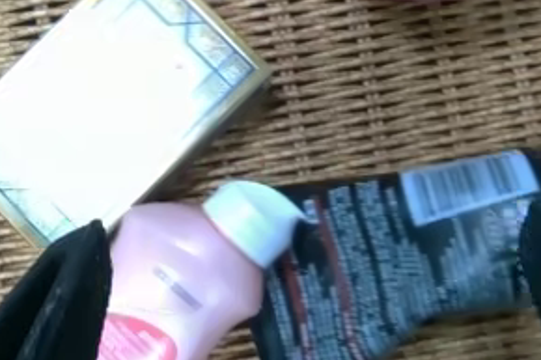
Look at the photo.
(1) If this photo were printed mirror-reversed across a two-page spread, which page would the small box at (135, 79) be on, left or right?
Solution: right
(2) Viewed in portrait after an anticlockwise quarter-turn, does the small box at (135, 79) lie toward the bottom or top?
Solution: bottom
